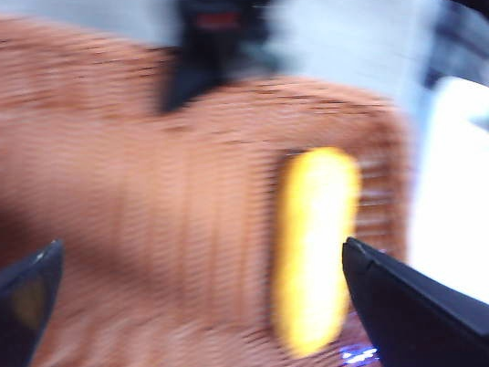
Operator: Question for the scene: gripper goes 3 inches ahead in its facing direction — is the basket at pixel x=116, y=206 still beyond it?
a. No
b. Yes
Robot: b
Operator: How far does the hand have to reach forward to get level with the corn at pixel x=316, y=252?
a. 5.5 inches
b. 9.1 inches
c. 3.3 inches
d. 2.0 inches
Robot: a
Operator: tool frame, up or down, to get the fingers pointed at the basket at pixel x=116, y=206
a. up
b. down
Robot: b
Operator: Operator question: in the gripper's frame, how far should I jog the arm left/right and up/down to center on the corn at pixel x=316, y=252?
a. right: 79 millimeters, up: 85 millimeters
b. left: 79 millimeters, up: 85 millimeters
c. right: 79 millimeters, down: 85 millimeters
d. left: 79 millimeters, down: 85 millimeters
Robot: c
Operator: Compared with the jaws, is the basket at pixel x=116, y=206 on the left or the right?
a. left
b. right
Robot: a
